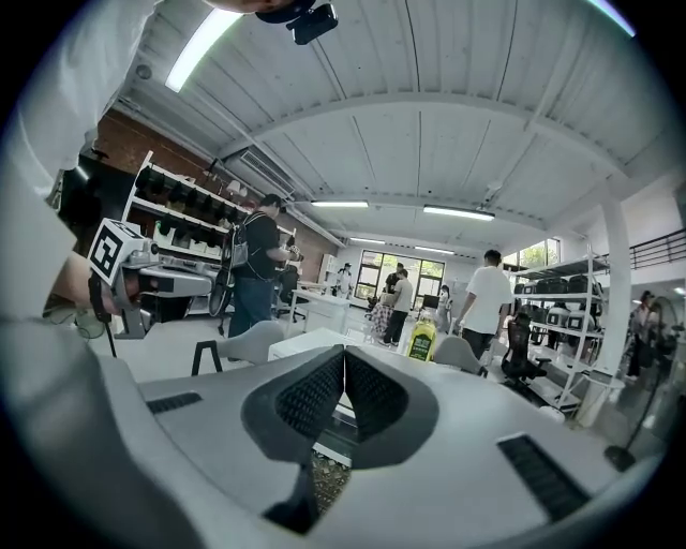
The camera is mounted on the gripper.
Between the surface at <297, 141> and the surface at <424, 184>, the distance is 85 inches.
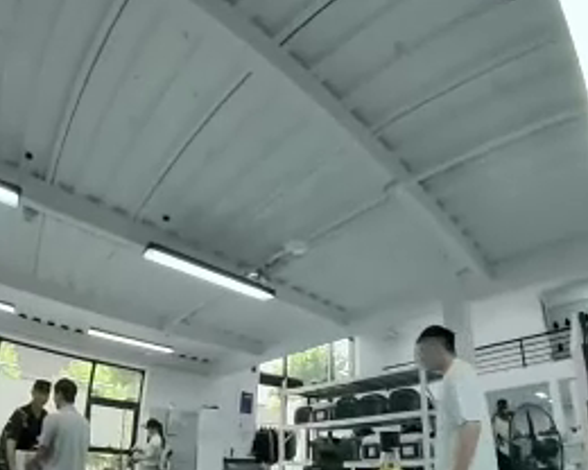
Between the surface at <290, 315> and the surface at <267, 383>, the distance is 56 inches.
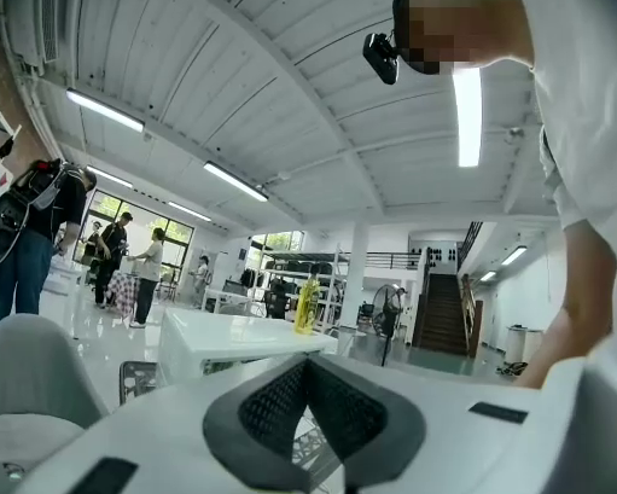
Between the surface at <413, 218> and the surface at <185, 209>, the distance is 210 inches.
